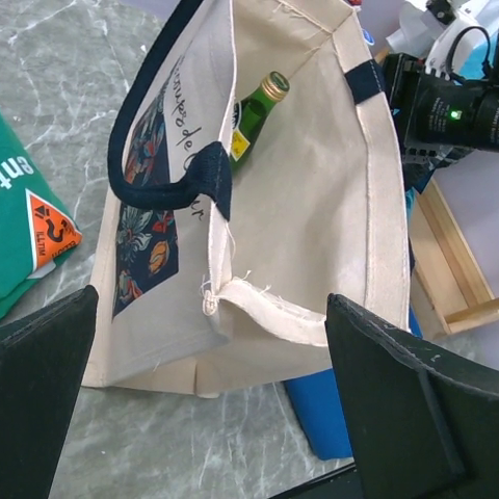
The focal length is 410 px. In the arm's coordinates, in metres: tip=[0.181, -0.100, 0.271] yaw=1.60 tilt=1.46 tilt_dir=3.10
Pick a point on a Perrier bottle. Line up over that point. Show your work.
Perrier bottle: at (252, 111)
Where the gripper would land: (45, 412)
Error right in the picture ≈ 0.105 m
Error up in the picture ≈ 0.288 m
Picture right, in the arm's axes = (cos(yaw), sin(yaw)) = (cos(1.60), sin(1.60)) = (-0.029, 1.000)
Picture up, in the arm's axes = (-sin(yaw), cos(yaw)) = (-1.000, -0.029)
Move = error right × picture right + error up × picture up = 0.105 × (-0.029, 1.000) + 0.288 × (-1.000, -0.029) = (-0.291, 0.097) m
Target = tip + move = (0.181, -0.100) + (-0.291, 0.097) = (-0.110, -0.003) m
Distance to move = √((-0.291)² + 0.097²) = 0.307 m
Lined up to begin with (within 0.02 m)? 0.307 ≥ 0.02, so no
